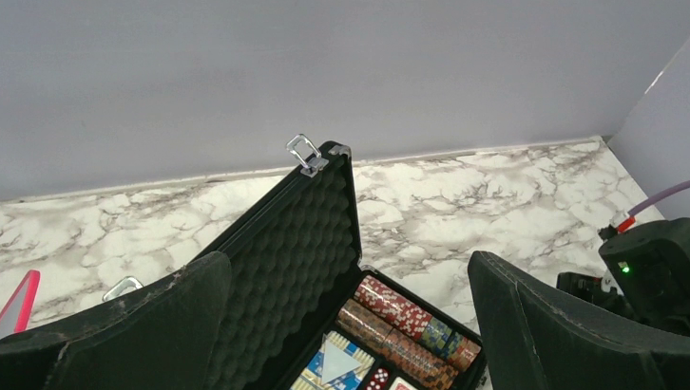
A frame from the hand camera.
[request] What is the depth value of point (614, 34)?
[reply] 652 millimeters
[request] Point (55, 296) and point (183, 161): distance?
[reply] 253 millimeters
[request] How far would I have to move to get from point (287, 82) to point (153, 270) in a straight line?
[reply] 329 millimeters
